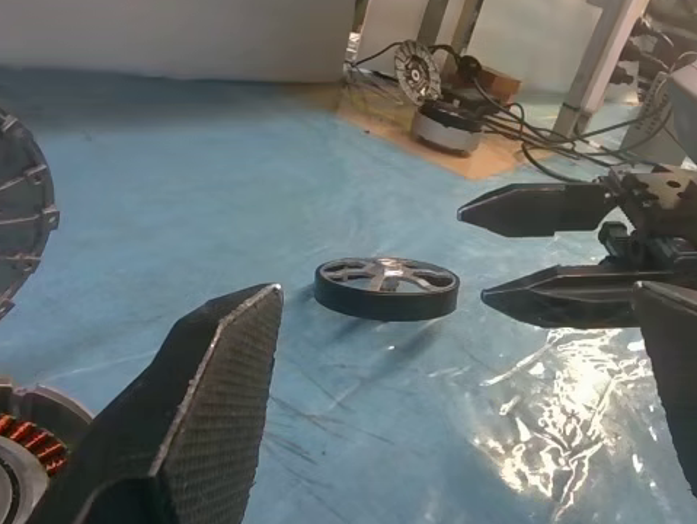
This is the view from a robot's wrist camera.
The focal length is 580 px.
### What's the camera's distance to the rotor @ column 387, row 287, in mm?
300 mm.

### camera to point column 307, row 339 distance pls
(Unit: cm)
30.4 cm.

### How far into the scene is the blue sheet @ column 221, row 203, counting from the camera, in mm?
429 mm.

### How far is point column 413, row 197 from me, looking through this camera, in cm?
54.9 cm.

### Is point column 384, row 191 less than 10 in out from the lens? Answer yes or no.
No.

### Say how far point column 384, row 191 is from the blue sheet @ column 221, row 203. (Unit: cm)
17.0 cm.

